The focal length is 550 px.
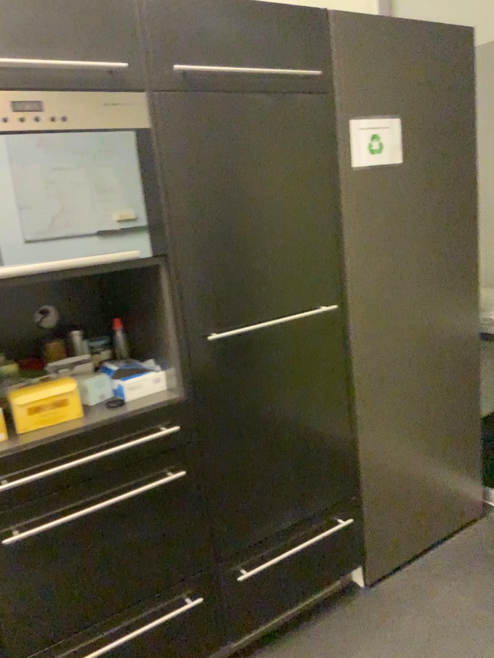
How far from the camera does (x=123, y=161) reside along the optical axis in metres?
1.29

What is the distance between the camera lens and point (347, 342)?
1.76 m

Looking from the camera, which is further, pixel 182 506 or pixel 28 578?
pixel 182 506

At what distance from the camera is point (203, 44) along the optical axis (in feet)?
4.42

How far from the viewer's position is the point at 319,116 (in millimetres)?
1589

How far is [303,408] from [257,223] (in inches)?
23.0

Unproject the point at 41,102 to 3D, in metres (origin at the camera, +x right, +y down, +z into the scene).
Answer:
(-0.44, -0.47, 1.18)

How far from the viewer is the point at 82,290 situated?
1.82 meters

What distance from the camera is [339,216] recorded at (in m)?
1.68

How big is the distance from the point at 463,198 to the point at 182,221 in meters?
1.10

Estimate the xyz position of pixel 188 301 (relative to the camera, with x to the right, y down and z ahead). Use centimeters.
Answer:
(-15, -5, 144)

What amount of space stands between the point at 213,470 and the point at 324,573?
0.63 metres

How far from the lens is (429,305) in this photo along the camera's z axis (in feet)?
6.45

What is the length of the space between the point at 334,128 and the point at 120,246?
755mm

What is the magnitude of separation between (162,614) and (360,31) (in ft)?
5.77

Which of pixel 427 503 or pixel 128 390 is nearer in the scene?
pixel 128 390

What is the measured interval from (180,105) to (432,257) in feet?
3.45

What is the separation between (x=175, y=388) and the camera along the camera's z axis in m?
1.47

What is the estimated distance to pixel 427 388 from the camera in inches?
79.8

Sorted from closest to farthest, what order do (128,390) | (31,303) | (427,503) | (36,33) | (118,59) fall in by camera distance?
(36,33) < (118,59) < (128,390) < (31,303) < (427,503)

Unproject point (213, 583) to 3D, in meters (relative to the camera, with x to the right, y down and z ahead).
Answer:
(-0.09, 0.75, 1.58)

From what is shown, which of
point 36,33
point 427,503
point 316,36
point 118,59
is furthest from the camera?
point 427,503

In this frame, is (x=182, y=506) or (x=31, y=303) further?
(x=31, y=303)
